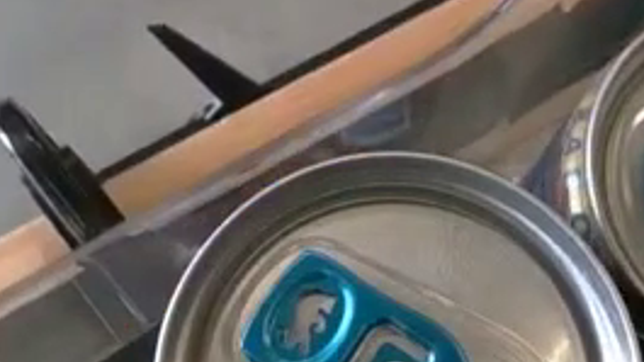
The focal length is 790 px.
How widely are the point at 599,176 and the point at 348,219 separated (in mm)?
30

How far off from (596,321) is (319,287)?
30mm

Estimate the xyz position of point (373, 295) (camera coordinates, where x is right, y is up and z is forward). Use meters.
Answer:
(0.005, -0.012, 0.083)

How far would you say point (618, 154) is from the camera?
93mm

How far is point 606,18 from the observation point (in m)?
0.248

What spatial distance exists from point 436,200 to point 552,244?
1.4 centimetres

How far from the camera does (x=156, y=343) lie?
8.8cm

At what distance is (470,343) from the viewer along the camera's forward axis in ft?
0.272

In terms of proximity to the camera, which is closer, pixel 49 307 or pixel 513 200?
pixel 513 200

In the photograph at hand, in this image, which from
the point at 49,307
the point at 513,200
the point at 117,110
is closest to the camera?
the point at 513,200

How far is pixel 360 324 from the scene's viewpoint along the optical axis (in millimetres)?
81

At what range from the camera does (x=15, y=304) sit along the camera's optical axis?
223 mm

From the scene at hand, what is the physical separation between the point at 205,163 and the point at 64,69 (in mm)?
102

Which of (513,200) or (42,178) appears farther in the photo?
(42,178)

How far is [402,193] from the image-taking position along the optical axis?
3.53 inches

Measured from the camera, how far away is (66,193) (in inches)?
8.87

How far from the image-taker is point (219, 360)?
0.083 m

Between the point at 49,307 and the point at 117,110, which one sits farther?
the point at 117,110

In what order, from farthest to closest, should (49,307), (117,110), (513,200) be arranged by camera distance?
(117,110) → (49,307) → (513,200)

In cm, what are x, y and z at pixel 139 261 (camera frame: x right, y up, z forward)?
(-5.2, -2.3, 22.5)

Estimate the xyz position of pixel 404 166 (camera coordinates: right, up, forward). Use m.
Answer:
(0.009, 0.002, 0.090)

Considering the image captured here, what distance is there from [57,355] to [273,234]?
16.6cm
